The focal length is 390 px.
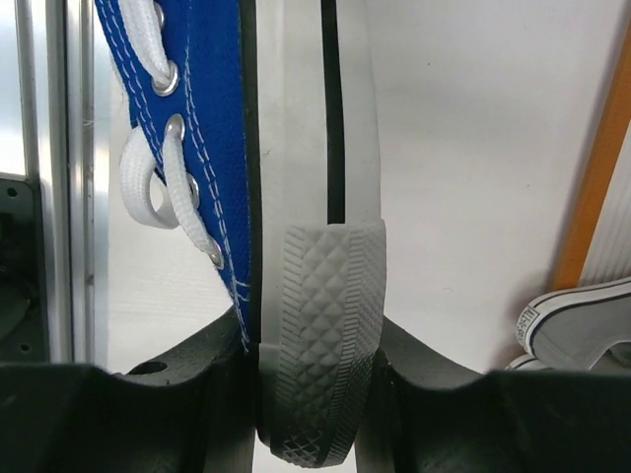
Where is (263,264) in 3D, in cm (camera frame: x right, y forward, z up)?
(-1.0, 7.8, -0.5)

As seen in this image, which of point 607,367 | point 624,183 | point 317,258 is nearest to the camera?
point 317,258

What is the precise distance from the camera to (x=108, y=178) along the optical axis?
30.3 cm

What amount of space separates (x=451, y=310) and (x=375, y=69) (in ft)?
0.784

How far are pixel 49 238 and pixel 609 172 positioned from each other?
47.5cm

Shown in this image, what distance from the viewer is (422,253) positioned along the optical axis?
0.359m

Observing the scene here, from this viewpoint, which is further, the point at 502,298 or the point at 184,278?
the point at 502,298

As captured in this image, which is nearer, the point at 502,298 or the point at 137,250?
the point at 137,250

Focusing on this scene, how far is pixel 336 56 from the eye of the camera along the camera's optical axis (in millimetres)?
75

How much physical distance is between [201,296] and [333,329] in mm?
293

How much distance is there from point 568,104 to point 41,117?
419 millimetres

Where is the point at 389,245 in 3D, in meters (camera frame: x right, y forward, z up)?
(0.068, 0.352, -0.006)

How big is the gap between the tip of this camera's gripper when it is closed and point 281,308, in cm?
7.1

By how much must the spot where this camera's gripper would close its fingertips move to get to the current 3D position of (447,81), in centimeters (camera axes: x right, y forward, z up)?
(10.9, 15.7, 14.7)

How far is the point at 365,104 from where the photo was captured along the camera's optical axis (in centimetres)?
7.6

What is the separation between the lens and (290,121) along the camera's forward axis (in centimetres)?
7.3

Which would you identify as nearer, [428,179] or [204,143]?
[204,143]

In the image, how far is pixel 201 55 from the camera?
3.38 inches

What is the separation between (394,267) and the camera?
1.184 ft

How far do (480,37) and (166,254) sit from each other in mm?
309

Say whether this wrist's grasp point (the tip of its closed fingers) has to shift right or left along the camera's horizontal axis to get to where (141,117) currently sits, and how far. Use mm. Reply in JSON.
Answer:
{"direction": "left", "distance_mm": 45}

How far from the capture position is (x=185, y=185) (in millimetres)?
96

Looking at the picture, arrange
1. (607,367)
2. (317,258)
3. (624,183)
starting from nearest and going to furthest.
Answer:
(317,258) → (607,367) → (624,183)

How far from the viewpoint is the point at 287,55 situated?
0.238 feet

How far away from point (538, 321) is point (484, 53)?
23.3 cm

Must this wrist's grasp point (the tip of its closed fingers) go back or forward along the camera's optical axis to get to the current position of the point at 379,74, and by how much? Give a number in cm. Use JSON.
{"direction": "forward", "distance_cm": 15.0}

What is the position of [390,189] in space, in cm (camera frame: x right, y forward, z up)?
(6.5, 33.3, 4.3)
